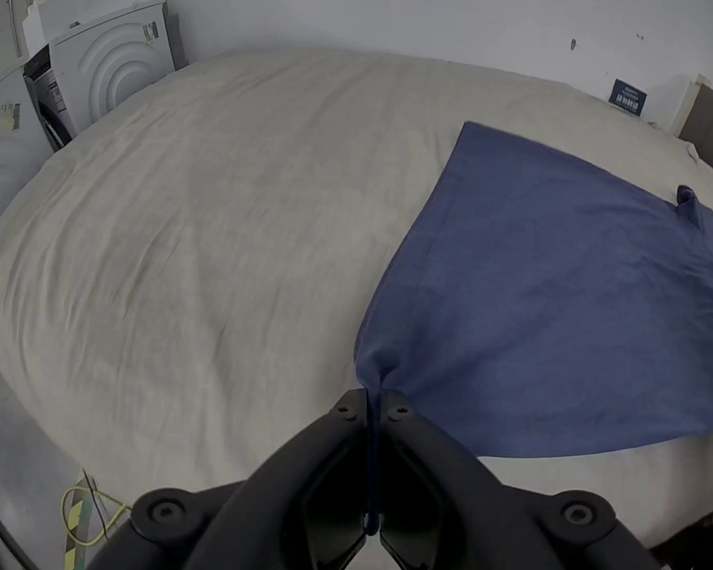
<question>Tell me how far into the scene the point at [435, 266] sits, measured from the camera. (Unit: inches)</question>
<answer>8.6</answer>
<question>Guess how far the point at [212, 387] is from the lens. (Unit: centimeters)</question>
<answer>18.7</answer>
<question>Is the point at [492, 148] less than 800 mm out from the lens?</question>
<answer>yes</answer>
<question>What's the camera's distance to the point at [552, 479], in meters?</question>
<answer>0.137</answer>
